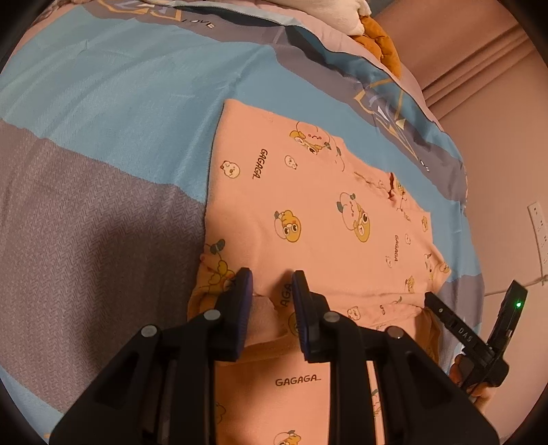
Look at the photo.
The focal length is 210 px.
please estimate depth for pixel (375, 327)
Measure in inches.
6.1 inches

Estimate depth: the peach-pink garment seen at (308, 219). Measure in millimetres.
153 millimetres

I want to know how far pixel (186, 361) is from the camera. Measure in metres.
0.051 metres

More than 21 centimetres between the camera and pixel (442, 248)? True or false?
True

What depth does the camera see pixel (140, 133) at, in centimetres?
11.6 centimetres

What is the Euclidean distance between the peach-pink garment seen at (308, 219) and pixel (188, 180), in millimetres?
88 millimetres

